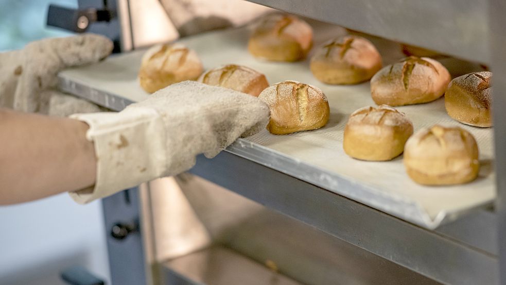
- Distance from the baking tray seen at (x=315, y=145) to the oven mitt seen at (x=166, y=133)? (Unit: inches) Reply in plain English.
- The segment joining the oven mitt seen at (x=166, y=133) and the baking tray seen at (x=315, y=145) has a length of 6.9 in.
- Compute the depth of the oven mitt seen at (x=166, y=133) in camera coordinates. (Unit: inches) Reply in plain English.
- The range from the camera to the oven mitt seen at (x=166, y=133) is 45.0 in.
- Give the depth of the golden brown bread roll seen at (x=409, y=82) relative to the camera. (Unit: inches) Reply in plain English.
- Relative to the camera, the golden brown bread roll seen at (x=409, y=82) sits at a depth of 50.7 in.
- Let me know the depth of the spot at pixel (x=346, y=153). (Unit: inches) Reply in plain English.
- The estimated depth of the spot at pixel (x=346, y=153) from the camera is 45.1 in.
